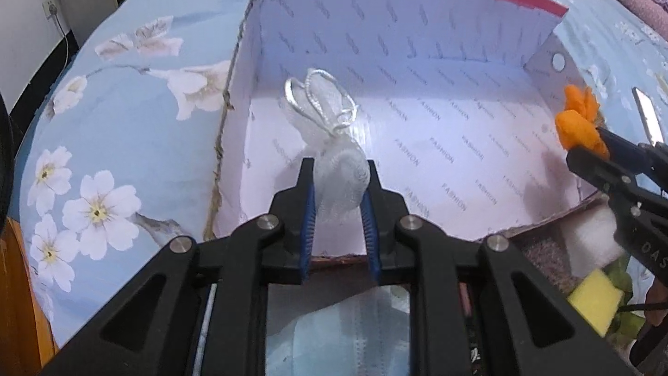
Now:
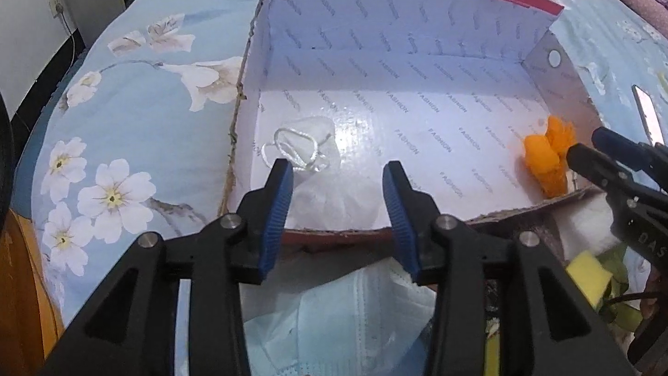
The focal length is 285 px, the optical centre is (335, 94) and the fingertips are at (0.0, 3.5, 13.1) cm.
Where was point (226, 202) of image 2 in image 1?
[212, 222]
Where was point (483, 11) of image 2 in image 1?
[486, 12]
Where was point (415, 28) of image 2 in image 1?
[414, 31]
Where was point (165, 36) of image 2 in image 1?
[153, 40]
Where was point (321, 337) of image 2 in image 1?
[317, 364]
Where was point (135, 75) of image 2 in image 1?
[121, 80]
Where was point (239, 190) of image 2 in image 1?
[227, 208]
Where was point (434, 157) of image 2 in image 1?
[435, 168]
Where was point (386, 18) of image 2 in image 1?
[384, 20]
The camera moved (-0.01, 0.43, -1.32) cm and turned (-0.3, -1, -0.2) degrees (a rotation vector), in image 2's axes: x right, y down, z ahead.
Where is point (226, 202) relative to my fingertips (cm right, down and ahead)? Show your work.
In image 1: (212, 222)
Lens distortion: too large to triangulate
Estimated depth ≈ 11.2 cm
Right of the camera ≈ -4.8 cm
Down from the camera ≈ 4.7 cm
Offset = (right, down, depth) − fingertips = (-4.8, 4.7, 11.2) − (0.0, 3.5, 13.1) = (-4.8, 1.2, -1.9) cm
Would the fingertips close on that exact spot? maybe
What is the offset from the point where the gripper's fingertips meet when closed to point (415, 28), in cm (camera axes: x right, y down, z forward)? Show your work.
In image 1: (414, 31)
Lens distortion: small
With the camera's turn undone = (414, 31) rotated by (0.3, 1, 0.2) degrees = (420, 29)
Parallax in x = 420 − 415 = 5 px, too small to triangulate
Estimated depth ≈ 23.7 cm
Right of the camera ≈ 7.0 cm
Down from the camera ≈ -5.8 cm
Offset = (right, down, depth) − fingertips = (7.0, -5.8, 23.7) − (0.0, 3.5, 13.1) = (7.0, -9.3, 10.6) cm
Would the fingertips close on that exact spot? no
